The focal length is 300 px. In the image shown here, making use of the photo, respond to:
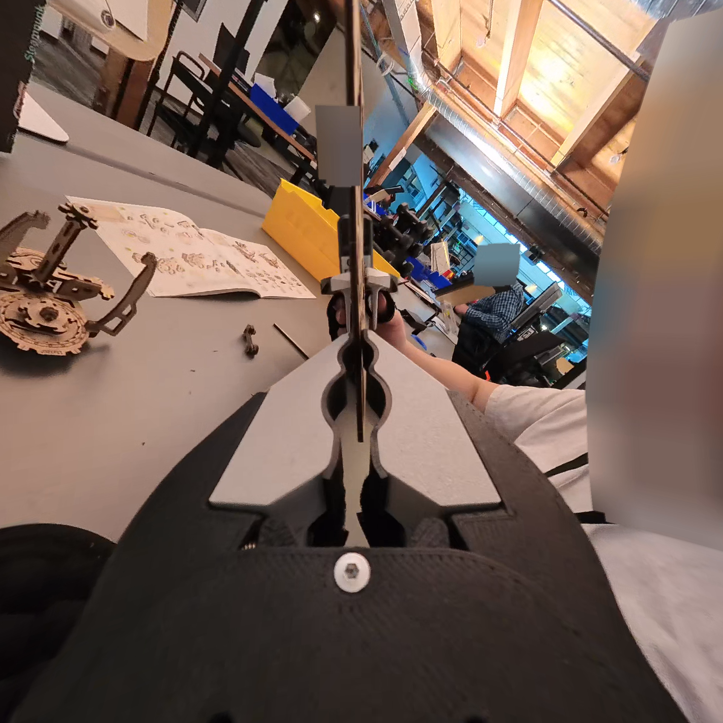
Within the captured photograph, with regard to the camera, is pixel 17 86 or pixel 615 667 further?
pixel 17 86

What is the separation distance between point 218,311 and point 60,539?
0.806 ft

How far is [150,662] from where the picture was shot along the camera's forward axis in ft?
0.135

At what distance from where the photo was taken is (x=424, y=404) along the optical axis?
0.090 m

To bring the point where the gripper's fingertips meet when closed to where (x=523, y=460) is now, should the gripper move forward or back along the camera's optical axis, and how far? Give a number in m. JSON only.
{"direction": "back", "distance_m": 0.079}

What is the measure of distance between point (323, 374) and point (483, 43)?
20.946ft

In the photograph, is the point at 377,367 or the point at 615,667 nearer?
the point at 615,667

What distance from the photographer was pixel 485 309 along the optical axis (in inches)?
79.62

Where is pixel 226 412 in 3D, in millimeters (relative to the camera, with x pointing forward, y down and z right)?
(243, 41, -108)

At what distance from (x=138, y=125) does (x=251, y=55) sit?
3.841 meters

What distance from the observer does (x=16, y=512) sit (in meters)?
0.131

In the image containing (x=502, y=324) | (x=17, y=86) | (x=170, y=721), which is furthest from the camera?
(x=502, y=324)

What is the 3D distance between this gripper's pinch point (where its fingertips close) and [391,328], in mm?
242

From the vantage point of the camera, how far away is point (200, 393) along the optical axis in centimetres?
23.9

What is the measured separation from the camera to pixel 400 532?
244 millimetres

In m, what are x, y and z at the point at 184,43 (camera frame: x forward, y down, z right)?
(3.540, -3.707, -2.068)

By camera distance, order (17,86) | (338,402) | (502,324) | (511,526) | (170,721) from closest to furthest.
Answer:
(170,721), (511,526), (338,402), (17,86), (502,324)

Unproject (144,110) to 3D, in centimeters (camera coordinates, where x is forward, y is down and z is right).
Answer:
(179.7, -148.9, -128.6)

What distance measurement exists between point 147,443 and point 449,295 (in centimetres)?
138.7

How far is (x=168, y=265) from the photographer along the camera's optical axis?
0.317m

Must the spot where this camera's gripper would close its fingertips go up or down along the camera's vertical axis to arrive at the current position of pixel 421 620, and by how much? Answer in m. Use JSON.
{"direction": "down", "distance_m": 0.053}

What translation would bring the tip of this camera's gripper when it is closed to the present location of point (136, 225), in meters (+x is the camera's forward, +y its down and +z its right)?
(0.173, -0.131, -0.241)

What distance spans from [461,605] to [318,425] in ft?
0.164

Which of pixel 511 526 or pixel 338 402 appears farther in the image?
pixel 338 402

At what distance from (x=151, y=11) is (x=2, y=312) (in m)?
0.406

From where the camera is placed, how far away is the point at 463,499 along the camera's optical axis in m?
0.065

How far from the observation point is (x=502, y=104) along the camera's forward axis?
4.602m
